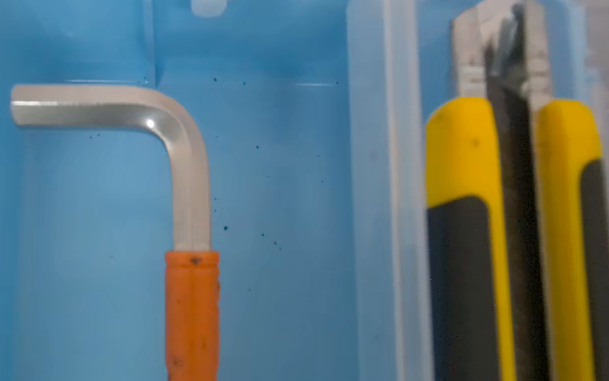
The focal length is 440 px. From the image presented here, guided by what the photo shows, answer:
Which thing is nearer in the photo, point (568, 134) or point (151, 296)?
point (568, 134)

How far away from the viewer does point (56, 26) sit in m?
0.12

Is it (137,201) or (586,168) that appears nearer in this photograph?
(586,168)

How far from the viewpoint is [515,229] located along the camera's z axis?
0.315 feet

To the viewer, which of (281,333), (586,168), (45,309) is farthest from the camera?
(281,333)

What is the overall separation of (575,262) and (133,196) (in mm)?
123

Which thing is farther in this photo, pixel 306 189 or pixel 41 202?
pixel 306 189

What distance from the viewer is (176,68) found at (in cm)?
15.8

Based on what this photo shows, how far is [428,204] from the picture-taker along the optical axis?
9.3cm

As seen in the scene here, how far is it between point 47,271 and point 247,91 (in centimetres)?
9.7

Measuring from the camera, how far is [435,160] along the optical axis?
0.308ft

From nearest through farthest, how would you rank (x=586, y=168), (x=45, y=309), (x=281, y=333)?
(x=586, y=168) < (x=45, y=309) < (x=281, y=333)

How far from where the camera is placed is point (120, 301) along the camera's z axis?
144mm

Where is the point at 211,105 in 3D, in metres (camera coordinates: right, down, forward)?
(-0.036, -0.030, 0.167)

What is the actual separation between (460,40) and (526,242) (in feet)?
0.13

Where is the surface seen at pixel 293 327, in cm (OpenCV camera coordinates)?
(-0.5, 4.7, 16.3)

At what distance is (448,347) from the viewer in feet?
0.28

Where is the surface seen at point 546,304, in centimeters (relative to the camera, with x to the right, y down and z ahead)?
(4.2, 2.0, 9.4)

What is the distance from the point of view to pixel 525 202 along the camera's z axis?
9.8 centimetres

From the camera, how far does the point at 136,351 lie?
14.3cm

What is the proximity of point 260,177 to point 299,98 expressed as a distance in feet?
0.11

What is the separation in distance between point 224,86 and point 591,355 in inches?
5.05

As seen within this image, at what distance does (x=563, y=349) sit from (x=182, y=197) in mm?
73
